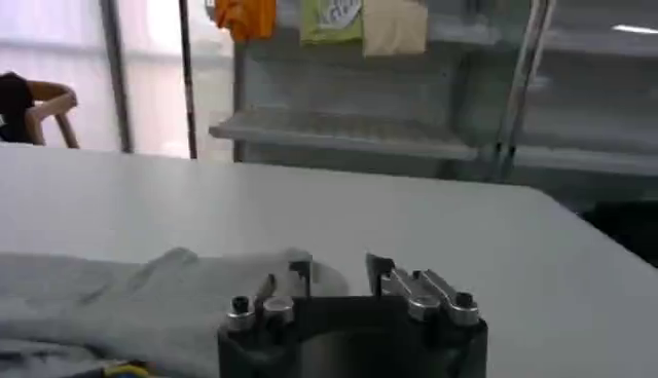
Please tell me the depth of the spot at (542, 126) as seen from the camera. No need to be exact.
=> About 140 centimetres
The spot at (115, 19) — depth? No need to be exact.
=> About 160 centimetres
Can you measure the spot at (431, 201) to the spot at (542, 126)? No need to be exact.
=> About 117 centimetres
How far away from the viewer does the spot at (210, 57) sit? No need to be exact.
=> About 143 centimetres
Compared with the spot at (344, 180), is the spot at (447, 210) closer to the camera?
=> Yep
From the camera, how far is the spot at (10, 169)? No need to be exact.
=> About 50 centimetres
